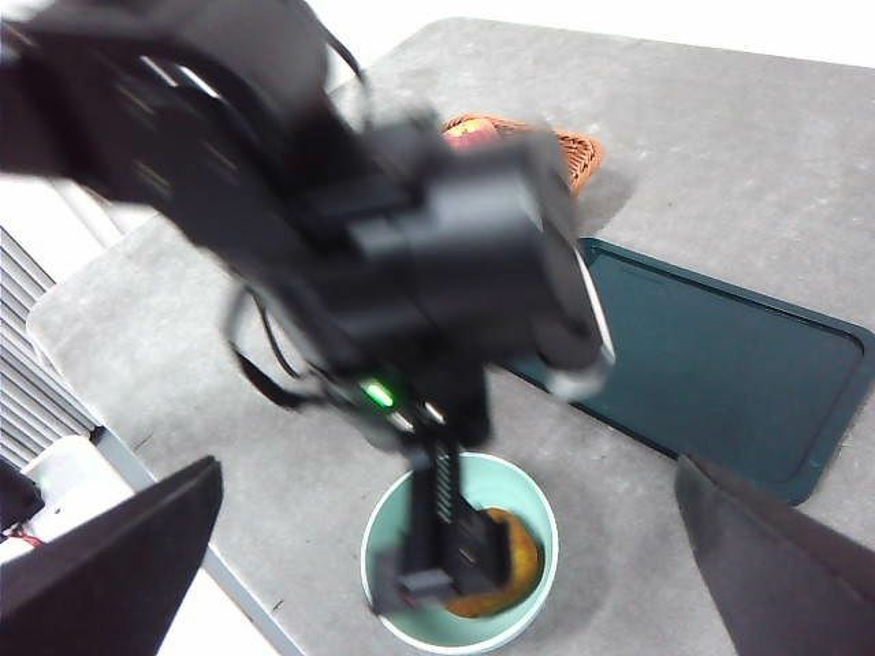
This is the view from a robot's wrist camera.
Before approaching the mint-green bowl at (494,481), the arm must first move 3 centimeters right and 18 centimeters down.
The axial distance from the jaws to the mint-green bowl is 25 centimeters.
